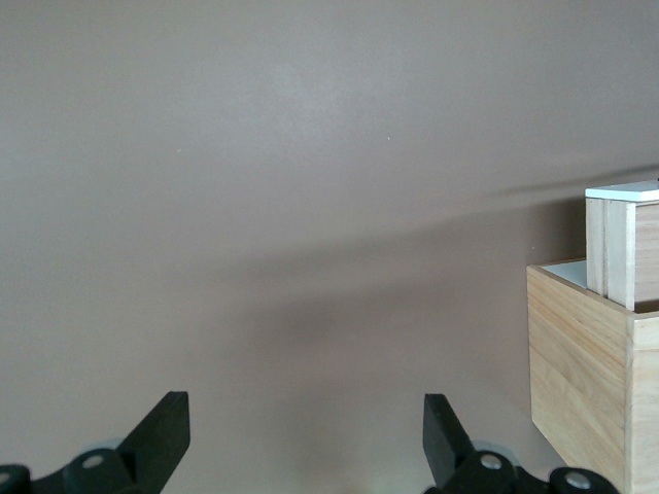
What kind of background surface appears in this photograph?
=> The background is a plain, smooth, greyish-beige surface with soft shadows across it.
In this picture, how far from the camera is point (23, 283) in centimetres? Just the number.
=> 55.3
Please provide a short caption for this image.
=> Robot gripper near wooden boxes
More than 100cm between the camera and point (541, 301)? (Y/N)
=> N
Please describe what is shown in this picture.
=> Two black gripper fingers extend into view from the bottom edge before a plain greyish surface, with light wooden box-like objects with white panels at the right.
